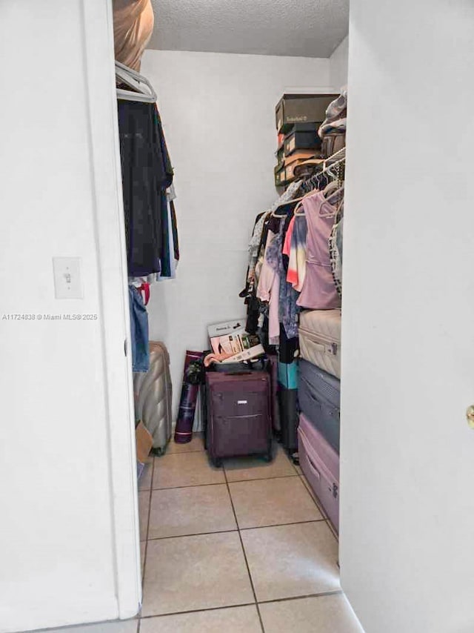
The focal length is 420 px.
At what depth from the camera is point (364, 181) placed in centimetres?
125

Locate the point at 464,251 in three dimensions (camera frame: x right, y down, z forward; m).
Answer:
(0.44, -0.13, 0.82)

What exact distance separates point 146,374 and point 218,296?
823 millimetres

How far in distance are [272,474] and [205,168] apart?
2113mm

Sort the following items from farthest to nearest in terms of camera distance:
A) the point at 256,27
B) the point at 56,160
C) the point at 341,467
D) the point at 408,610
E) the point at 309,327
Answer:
the point at 256,27 > the point at 309,327 > the point at 341,467 > the point at 56,160 > the point at 408,610

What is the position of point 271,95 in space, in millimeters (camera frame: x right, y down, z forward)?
(248, -1591, 3029)

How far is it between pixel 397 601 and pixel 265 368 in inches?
68.4

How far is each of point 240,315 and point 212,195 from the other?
907mm

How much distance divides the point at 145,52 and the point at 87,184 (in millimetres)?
2107

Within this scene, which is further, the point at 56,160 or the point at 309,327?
the point at 309,327

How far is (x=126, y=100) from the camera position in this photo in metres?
1.54

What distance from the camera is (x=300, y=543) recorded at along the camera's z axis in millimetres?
1860

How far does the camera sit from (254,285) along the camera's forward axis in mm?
2797

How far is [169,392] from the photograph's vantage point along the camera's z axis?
2967 mm

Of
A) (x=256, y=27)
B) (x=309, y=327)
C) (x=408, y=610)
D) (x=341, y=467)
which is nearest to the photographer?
(x=408, y=610)

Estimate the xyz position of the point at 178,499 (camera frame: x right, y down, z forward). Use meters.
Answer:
(-0.31, 0.97, 2.23)

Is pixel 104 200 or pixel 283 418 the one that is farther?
pixel 283 418

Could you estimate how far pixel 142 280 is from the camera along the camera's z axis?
1.85 meters

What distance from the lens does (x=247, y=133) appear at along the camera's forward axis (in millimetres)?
3045

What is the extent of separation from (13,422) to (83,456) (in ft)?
0.82

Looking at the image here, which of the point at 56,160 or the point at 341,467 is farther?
the point at 341,467

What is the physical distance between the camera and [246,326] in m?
3.01

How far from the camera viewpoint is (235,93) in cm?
299
